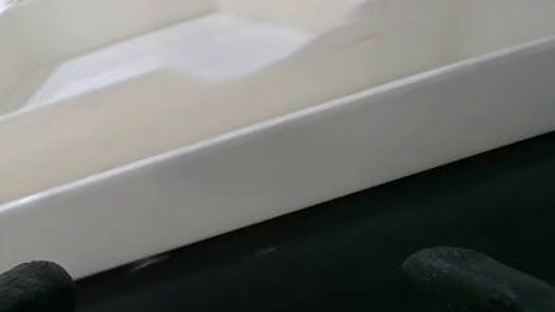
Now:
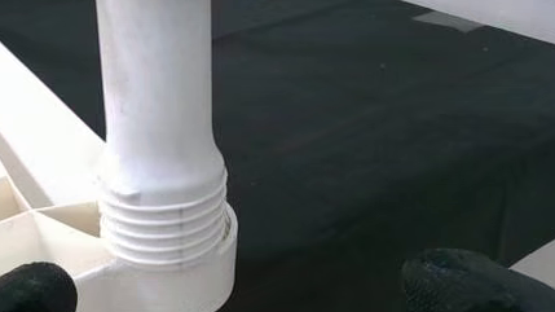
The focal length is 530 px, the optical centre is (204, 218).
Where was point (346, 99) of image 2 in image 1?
out of view
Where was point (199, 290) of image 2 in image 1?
out of view
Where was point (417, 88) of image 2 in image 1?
out of view
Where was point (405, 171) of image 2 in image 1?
out of view
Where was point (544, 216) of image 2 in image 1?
out of view
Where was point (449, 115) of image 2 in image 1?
out of view
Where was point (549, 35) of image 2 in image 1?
out of view
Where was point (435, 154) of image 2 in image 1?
out of view
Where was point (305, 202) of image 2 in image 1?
out of view
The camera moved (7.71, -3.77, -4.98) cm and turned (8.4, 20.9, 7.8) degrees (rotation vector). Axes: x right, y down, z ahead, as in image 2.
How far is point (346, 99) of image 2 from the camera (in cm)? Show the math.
Same point in image 1: out of view, so can't triangulate
Depth ≈ 44.2 cm
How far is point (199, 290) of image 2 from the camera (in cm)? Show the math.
Same point in image 1: out of view, so can't triangulate
Depth ≈ 24.6 cm
